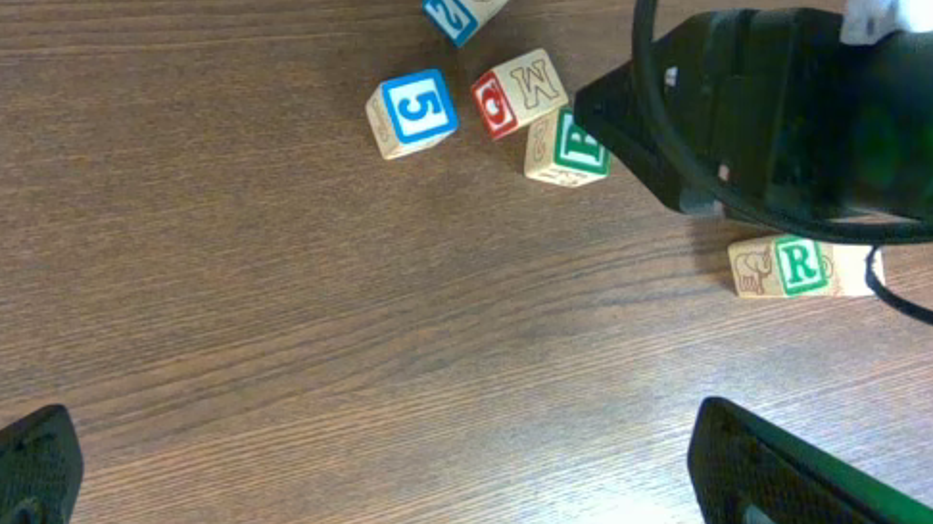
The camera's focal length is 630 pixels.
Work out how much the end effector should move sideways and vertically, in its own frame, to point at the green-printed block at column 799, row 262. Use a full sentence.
The sideways and vertical offset from the gripper's axis to the green-printed block at column 799, row 262 is 8.5 inches right and 3.6 inches down.
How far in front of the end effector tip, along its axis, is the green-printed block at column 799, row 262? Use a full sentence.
Along where the gripper points, the separation between its tips and the green-printed block at column 799, row 262 is 8.3 inches.
